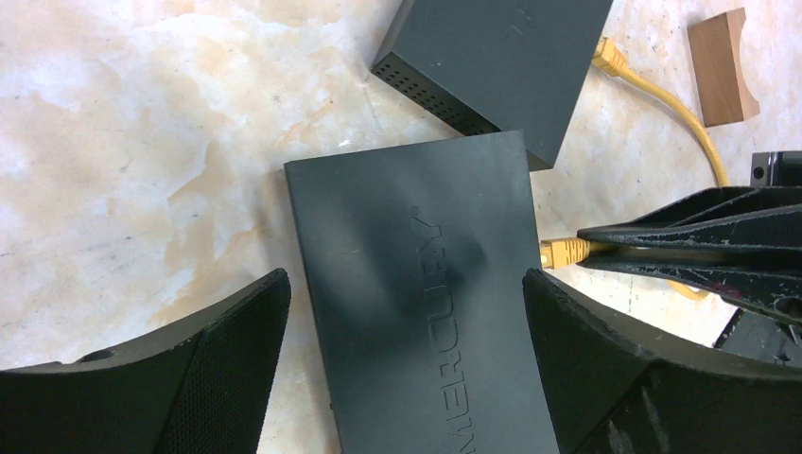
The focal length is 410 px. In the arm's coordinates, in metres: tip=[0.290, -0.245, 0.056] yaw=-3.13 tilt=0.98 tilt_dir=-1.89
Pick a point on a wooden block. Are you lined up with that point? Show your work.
Wooden block: at (730, 106)
Going straight down, the gripper lands at: (393, 277)
Error right in the image ≈ 0.266 m
Error up in the image ≈ 0.111 m
Image right, in the arm's axes = (cos(yaw), sin(yaw)) = (cos(-3.13), sin(-3.13)) = (-1.000, -0.012)
Image up, in the arm's axes = (-sin(yaw), cos(yaw)) = (0.012, -1.000)
Move = error right × image right + error up × image up = 0.266 × (-1.000, -0.012) + 0.111 × (0.012, -1.000) = (-0.265, -0.114) m
Goal = tip + move = (0.290, -0.245) + (-0.265, -0.114) = (0.025, -0.359) m
Length of the move = √((-0.265)² + (-0.114)²) = 0.288 m
Lined up (within 0.02 m)? 0.288 ≥ 0.02, so no
